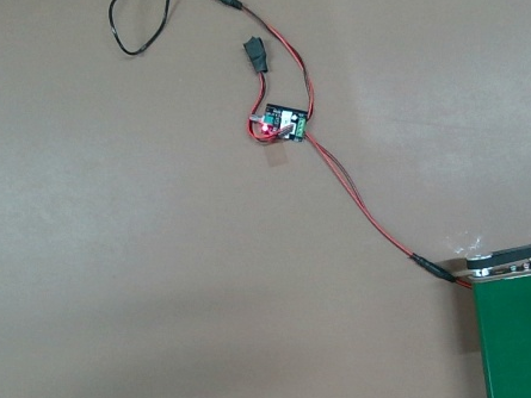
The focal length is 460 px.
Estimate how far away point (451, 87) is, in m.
0.525
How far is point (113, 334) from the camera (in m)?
0.582
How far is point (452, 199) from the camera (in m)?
0.541
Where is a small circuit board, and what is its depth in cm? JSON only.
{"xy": [278, 118], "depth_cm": 52.9}
